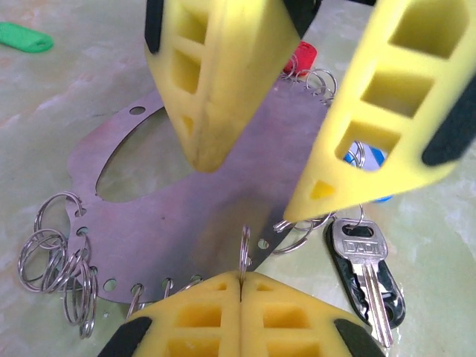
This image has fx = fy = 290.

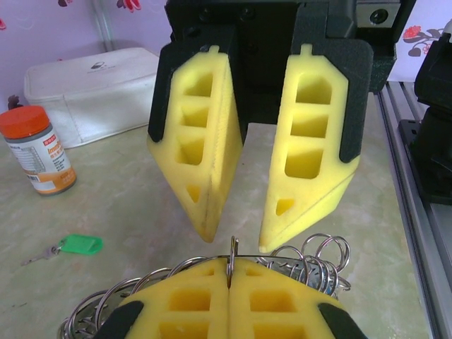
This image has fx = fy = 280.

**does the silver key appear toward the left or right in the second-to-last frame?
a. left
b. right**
b

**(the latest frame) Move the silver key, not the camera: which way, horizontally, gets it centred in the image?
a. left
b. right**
b

